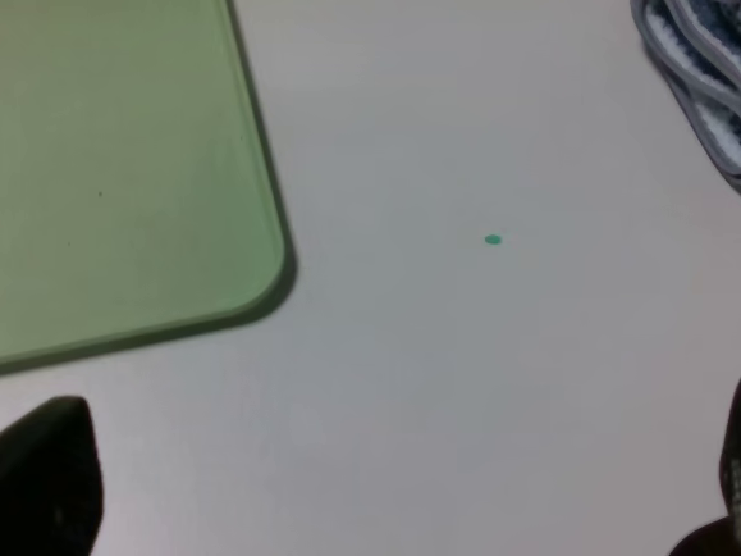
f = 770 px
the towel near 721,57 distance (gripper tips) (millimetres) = 374
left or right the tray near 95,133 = left
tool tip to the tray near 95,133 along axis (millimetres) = 307
